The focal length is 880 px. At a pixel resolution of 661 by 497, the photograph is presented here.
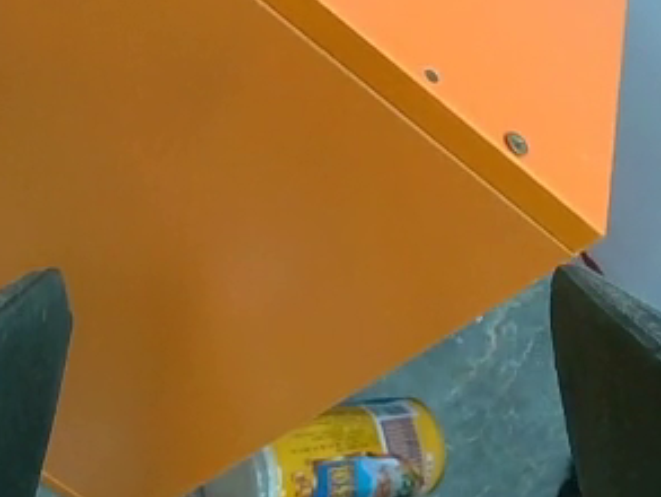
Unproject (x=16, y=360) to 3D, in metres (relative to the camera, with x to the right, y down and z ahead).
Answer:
(-0.045, 0.016, 0.126)

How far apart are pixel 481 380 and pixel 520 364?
0.05m

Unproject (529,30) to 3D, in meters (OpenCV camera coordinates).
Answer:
(0.066, -0.073, 0.291)

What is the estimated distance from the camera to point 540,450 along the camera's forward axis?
0.72 meters

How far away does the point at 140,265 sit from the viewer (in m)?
0.33

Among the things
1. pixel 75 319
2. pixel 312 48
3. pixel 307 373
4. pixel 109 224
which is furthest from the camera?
pixel 75 319

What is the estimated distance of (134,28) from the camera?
0.824 ft

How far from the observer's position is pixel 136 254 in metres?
0.32

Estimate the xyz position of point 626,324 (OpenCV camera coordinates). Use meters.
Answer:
(0.038, 0.010, 0.115)

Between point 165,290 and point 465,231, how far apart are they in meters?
0.12

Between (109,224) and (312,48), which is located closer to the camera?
(312,48)

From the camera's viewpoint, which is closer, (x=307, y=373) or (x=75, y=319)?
(x=307, y=373)

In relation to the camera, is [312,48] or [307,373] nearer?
[312,48]

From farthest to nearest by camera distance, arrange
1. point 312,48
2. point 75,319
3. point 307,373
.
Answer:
point 75,319 → point 307,373 → point 312,48

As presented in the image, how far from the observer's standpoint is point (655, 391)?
104 millimetres

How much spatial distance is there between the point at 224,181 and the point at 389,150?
0.193 feet

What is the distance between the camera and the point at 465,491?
2.149 feet

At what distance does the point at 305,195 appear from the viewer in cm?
27.7

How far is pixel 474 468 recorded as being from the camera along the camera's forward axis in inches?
26.47

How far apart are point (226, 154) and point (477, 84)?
0.263 feet

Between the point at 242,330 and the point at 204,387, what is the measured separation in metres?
0.05

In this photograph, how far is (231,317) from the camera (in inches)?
13.00

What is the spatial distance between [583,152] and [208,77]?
117 millimetres
